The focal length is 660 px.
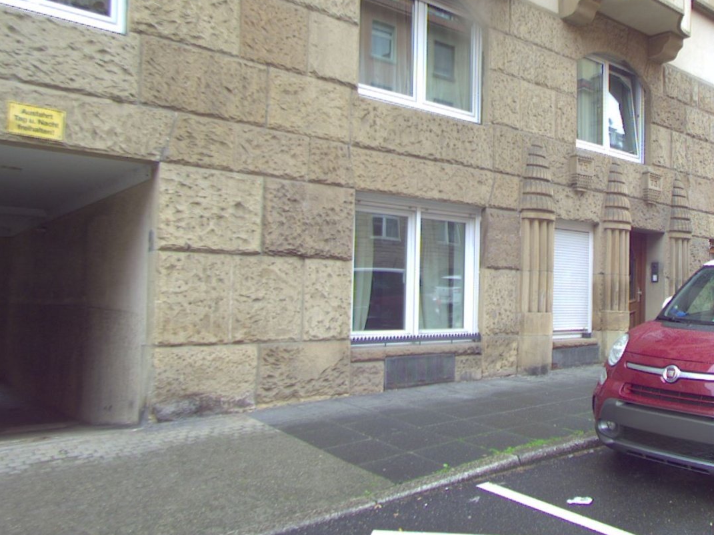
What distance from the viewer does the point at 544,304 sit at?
881cm

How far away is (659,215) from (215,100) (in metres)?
7.68

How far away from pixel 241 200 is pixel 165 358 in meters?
1.59

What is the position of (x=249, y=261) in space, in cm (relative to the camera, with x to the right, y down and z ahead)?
(-104, -6, 670)

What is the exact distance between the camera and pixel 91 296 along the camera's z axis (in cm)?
830

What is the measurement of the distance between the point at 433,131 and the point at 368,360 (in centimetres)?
275

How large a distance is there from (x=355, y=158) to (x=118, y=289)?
2.81 m

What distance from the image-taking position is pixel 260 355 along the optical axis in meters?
6.75

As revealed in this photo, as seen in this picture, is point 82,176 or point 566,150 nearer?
point 82,176

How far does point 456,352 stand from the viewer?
321 inches

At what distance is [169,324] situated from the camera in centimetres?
629

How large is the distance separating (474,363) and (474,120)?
9.99 feet

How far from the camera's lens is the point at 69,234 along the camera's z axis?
9448 millimetres

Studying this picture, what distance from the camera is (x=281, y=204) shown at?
6.88 metres

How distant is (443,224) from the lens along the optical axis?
9.00m

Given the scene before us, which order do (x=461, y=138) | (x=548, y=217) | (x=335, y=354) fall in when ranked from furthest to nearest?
1. (x=548, y=217)
2. (x=461, y=138)
3. (x=335, y=354)

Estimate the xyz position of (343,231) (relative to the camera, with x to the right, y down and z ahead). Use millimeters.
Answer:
(-124, -377, 7262)

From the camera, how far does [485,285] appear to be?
8488mm

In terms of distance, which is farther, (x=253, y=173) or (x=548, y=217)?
(x=548, y=217)

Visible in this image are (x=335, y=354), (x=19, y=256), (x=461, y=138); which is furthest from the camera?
(x=19, y=256)

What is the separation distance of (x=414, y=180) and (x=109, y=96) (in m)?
3.33

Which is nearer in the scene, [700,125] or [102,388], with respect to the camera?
[102,388]

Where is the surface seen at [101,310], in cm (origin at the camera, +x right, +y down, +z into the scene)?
(-281, 46, 784)
